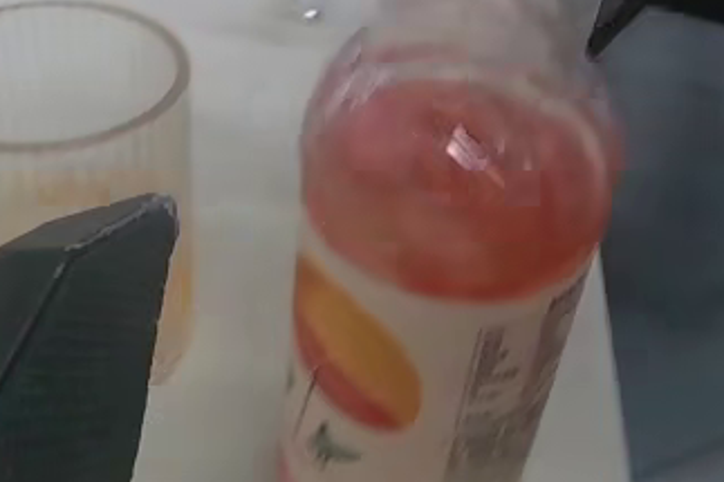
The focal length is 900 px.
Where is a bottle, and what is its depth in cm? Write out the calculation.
Pixel: (458, 128)
Endpoints: (307, 112), (617, 158)
Span in pixels = √((617 − 307)² + (158 − 112)²) = 313 px
Actual span ≈ 6.0 cm
Depth = focal length × actual span ÷ span in pixels = 900 × 6.0 ÷ 313 = 17.3 cm
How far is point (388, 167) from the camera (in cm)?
16.3
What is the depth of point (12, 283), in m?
0.07
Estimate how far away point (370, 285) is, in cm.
16.7
